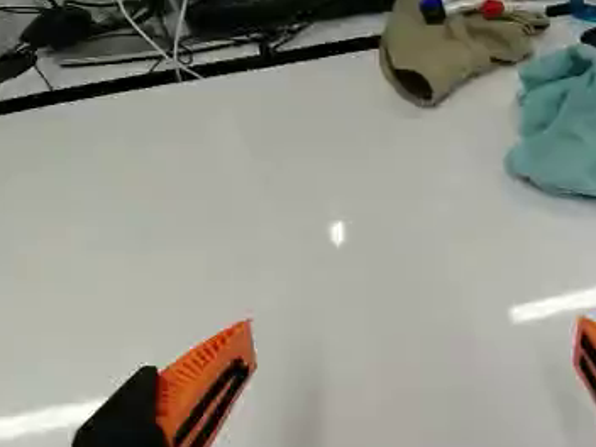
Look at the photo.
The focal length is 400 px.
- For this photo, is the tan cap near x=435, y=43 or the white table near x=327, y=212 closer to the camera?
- The white table
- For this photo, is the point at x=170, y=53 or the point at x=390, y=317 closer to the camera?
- The point at x=390, y=317
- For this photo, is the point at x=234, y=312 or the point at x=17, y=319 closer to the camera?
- The point at x=234, y=312
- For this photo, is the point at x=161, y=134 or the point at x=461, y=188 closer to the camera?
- The point at x=461, y=188
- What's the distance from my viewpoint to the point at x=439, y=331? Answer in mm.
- 264 mm
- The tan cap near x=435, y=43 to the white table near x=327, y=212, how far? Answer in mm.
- 286 mm
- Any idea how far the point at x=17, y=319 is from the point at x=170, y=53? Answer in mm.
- 403 mm
